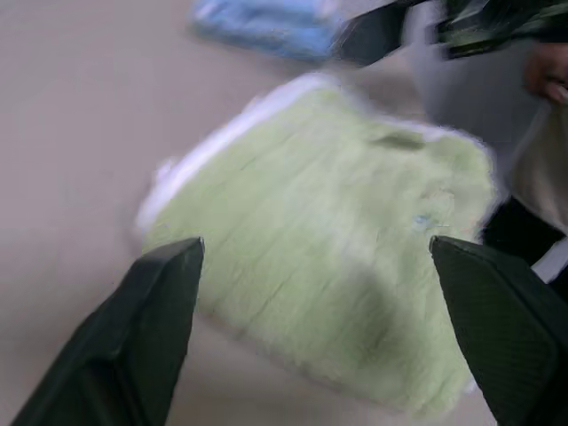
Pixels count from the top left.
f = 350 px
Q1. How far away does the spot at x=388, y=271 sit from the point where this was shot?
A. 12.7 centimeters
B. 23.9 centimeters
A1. A

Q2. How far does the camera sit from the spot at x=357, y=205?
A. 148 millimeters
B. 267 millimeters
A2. A

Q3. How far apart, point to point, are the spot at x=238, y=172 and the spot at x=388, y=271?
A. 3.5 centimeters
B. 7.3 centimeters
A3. B

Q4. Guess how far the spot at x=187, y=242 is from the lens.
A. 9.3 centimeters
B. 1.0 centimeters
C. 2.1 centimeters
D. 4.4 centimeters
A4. A

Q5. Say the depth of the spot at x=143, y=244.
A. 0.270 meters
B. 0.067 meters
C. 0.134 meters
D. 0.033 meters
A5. C

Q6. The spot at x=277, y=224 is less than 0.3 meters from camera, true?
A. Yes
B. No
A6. A

